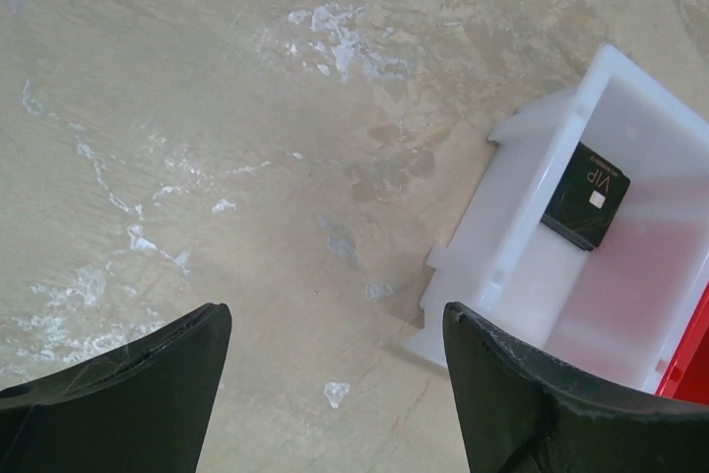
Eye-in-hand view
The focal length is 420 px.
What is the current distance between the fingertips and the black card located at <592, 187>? 222 millimeters.
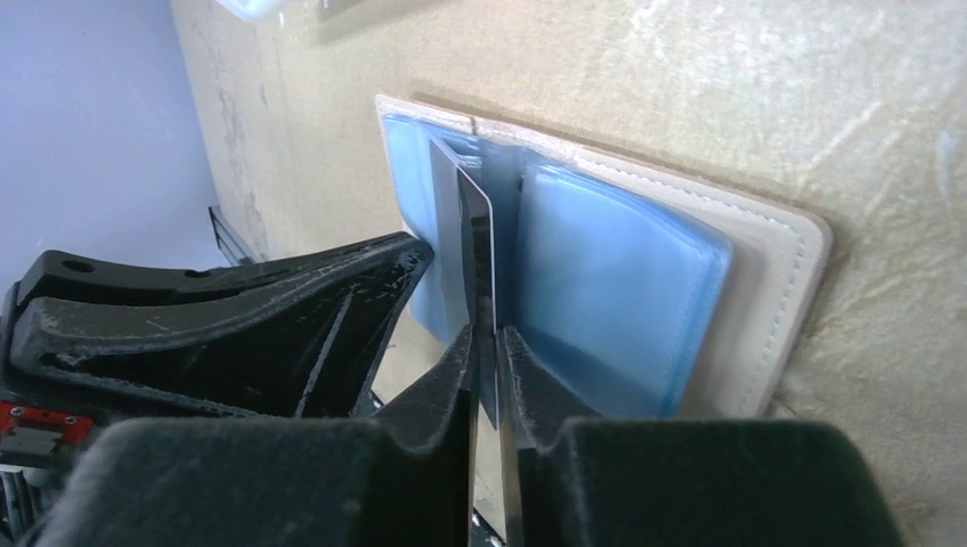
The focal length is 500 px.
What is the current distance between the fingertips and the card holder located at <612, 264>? 45 millimeters.
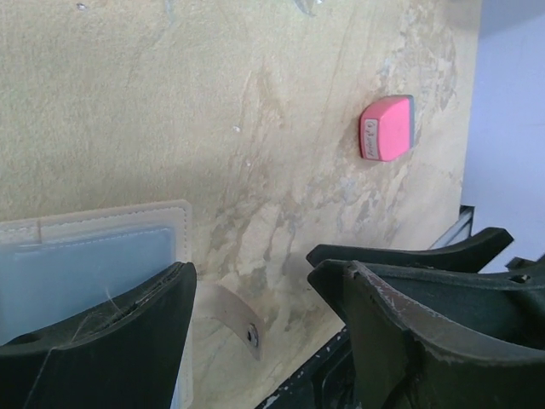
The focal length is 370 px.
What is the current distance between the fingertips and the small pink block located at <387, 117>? 164 millimeters.
